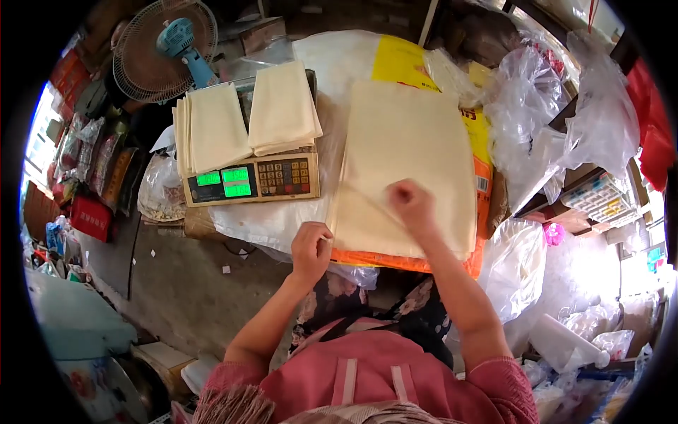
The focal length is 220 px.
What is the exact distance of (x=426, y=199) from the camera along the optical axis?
339mm

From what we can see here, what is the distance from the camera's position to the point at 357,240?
445 mm

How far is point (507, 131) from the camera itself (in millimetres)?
448

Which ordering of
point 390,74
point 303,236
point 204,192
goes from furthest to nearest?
1. point 390,74
2. point 204,192
3. point 303,236

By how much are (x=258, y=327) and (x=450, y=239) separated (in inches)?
16.96

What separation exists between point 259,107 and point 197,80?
16.26 inches

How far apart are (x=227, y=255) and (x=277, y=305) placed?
762 mm

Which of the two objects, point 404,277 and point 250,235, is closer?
point 250,235

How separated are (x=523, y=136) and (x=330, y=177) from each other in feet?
1.83

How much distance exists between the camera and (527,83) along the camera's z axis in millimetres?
436

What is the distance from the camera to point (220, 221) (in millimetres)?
445

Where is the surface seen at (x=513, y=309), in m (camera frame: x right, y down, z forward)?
(0.485, 0.281, 0.471)

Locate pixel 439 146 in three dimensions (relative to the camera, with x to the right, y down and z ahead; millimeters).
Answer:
(221, -173, 495)

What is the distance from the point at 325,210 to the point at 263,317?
25.2 cm

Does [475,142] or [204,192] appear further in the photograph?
[475,142]

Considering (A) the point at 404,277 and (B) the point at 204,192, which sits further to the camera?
(A) the point at 404,277

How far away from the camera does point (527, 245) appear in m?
0.77

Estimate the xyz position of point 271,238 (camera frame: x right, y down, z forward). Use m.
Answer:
(-0.170, 0.049, 0.440)

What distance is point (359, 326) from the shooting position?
439 mm

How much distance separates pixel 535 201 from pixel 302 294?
1.15 meters

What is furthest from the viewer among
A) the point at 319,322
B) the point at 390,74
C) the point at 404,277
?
the point at 404,277

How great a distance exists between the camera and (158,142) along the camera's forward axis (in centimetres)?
53.3

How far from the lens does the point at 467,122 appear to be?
1.888 feet
